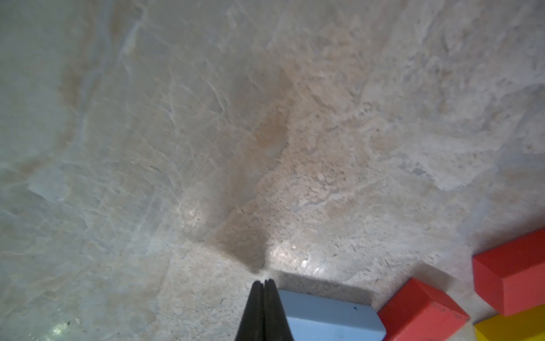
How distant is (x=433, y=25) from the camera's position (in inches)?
2.54

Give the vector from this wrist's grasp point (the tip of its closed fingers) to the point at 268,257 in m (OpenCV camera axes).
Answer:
(0.002, -0.013, 0.002)

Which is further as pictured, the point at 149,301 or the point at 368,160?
the point at 149,301

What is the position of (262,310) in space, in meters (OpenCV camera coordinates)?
(-0.001, 0.047, 0.072)

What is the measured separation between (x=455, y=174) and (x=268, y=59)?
0.093m

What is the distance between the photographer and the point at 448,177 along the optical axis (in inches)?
3.31

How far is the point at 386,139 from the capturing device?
0.078 m

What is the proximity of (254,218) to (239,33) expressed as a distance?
68 mm

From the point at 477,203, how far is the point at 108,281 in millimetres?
186

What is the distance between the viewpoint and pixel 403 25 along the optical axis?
0.064m

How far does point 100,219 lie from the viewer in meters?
0.086

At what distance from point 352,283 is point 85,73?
0.148 metres

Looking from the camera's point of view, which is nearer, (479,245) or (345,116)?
(345,116)

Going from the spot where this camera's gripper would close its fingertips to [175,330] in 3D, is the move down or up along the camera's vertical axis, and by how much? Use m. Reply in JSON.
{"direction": "down", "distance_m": 0.034}

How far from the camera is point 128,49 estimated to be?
0.212 ft

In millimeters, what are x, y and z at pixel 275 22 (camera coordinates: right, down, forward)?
(4, -49, 63)

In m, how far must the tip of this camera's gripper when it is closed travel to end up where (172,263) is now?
0.048

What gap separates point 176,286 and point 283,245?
0.061 meters

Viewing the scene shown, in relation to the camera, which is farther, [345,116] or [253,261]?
[253,261]

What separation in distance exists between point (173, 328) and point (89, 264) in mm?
57

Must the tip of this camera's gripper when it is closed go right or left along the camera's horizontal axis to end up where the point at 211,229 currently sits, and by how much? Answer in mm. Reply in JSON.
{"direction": "left", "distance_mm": 25}

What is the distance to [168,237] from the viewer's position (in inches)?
3.57

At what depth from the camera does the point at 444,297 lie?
0.338 ft

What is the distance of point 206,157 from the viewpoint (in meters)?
0.078

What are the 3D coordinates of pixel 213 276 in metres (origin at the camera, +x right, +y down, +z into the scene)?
(-0.027, 0.048, 0.100)
